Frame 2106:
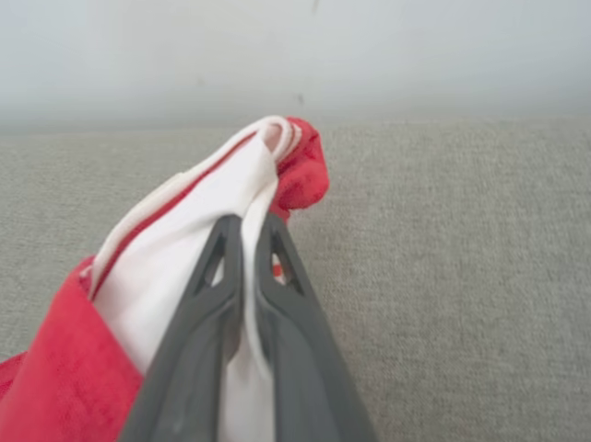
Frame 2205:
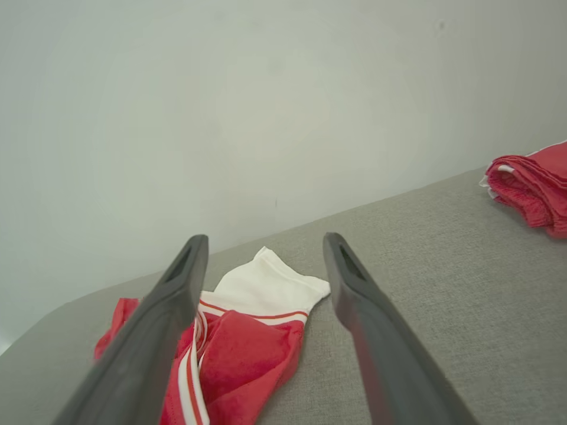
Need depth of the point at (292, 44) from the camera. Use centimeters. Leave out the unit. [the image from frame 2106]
32
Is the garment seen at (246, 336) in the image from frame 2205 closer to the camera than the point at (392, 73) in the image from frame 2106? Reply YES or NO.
YES
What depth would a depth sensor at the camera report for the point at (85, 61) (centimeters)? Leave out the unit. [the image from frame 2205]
54
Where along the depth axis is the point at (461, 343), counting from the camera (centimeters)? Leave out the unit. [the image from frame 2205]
20
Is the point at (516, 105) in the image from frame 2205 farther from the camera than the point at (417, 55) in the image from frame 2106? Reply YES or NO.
YES
